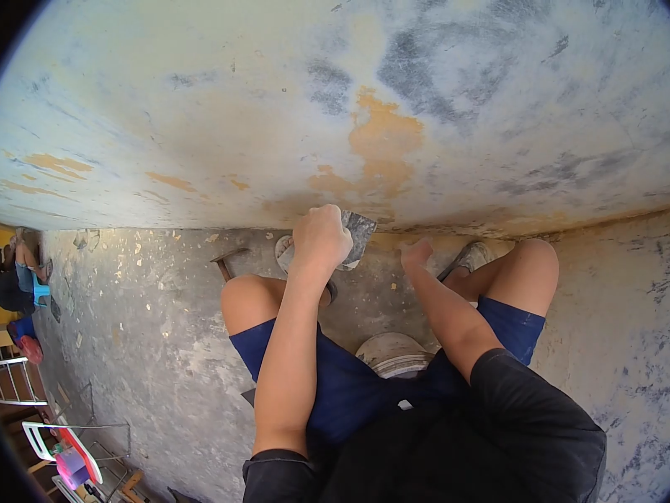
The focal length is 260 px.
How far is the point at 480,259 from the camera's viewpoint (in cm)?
79.5

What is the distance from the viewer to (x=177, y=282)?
928mm

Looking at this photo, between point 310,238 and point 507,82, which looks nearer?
point 507,82

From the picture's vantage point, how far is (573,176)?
22.1 centimetres

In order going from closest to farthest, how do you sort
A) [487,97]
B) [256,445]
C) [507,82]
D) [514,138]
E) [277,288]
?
[507,82]
[487,97]
[514,138]
[256,445]
[277,288]

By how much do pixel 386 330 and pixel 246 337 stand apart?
2.010ft

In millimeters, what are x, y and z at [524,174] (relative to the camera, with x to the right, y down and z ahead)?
(245, -103, 258)

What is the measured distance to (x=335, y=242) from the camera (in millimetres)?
334

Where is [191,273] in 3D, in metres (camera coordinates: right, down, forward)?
(-0.583, 0.089, 0.924)

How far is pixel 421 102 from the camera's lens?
0.558ft

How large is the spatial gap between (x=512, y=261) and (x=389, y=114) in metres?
0.359

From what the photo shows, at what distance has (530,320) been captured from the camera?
1.078 feet

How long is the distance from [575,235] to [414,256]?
0.498 meters

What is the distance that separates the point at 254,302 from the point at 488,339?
353mm

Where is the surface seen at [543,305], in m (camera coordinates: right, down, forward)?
(0.354, 0.094, 0.326)

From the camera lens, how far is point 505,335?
352 mm

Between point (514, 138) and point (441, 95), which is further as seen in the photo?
point (514, 138)

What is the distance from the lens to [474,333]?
345mm

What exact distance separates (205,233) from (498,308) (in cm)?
98.8

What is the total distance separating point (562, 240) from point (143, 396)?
75.87 inches

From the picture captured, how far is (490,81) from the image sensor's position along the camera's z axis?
4.95 inches

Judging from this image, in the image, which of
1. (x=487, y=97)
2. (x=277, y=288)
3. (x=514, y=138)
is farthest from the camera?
(x=277, y=288)
